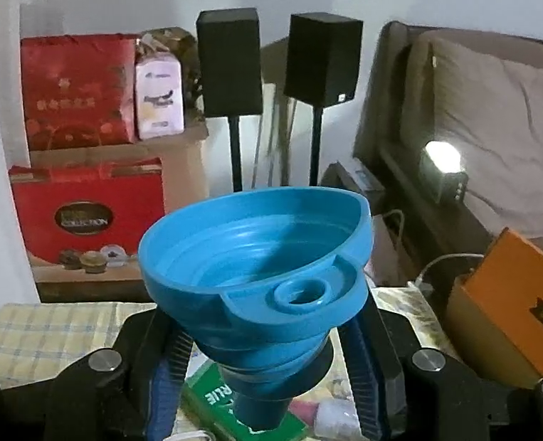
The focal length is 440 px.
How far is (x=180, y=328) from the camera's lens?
100 mm

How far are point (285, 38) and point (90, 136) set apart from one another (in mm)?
653

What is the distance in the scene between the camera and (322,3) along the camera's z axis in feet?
3.73

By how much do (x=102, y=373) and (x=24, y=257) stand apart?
731 mm

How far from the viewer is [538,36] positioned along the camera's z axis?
124.7 centimetres

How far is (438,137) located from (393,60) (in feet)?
0.96

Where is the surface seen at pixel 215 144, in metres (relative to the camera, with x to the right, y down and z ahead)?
(-0.156, -0.211, 1.200)

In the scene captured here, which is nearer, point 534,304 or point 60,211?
point 534,304

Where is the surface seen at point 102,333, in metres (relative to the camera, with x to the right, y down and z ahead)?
(-0.208, 0.145, 0.510)

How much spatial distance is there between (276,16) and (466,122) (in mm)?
598

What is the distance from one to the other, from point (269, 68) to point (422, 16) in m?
0.51

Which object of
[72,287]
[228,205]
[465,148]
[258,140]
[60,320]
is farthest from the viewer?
[258,140]

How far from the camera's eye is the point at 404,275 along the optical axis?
0.94 m

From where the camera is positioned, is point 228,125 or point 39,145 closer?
point 39,145

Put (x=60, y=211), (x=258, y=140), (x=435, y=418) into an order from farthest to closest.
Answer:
(x=258, y=140) > (x=60, y=211) > (x=435, y=418)

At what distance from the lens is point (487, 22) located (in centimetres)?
120.8

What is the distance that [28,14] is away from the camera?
870mm

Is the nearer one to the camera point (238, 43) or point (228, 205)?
point (228, 205)

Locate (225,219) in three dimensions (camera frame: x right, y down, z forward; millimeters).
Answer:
(-13, 0, 126)

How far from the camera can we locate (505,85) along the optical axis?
1044 millimetres

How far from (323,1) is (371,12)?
15.0 cm

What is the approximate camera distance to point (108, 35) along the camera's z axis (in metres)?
0.79

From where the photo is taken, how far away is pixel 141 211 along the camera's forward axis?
0.81 metres
